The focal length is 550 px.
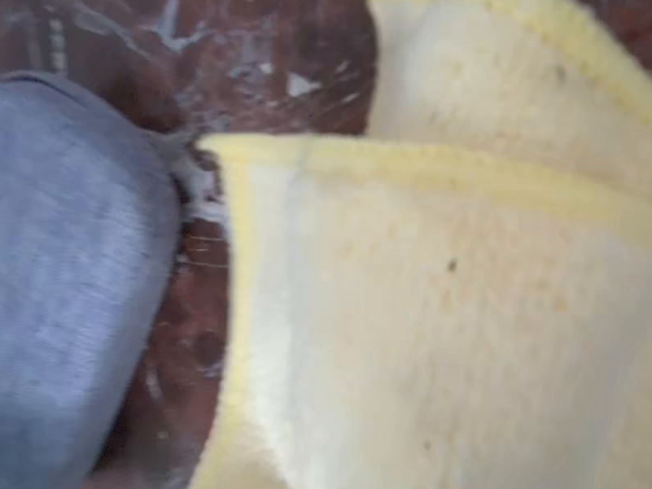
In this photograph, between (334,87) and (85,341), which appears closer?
(334,87)

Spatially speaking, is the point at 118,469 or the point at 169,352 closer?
the point at 169,352

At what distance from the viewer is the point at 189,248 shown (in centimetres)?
17.3

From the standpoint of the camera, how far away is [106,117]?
6.02 inches

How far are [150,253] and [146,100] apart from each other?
0.041 m

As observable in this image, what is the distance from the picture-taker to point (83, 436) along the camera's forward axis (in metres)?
0.179

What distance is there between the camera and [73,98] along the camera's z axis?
153 mm

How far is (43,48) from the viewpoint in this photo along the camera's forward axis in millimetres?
182

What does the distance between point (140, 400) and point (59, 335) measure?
0.156ft

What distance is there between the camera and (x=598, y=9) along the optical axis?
10.3cm

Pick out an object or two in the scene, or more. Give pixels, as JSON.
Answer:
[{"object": "yellow cloth", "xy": [460, 343]}]

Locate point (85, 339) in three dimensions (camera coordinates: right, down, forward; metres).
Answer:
(-0.064, 0.025, 0.162)

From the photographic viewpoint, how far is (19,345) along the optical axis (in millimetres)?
170

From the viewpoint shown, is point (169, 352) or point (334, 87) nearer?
point (334, 87)

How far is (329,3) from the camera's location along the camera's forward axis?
0.132 metres

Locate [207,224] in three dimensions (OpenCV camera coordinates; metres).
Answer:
(-0.032, -0.004, 0.166)

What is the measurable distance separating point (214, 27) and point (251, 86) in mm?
16

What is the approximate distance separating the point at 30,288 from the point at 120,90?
5.6cm
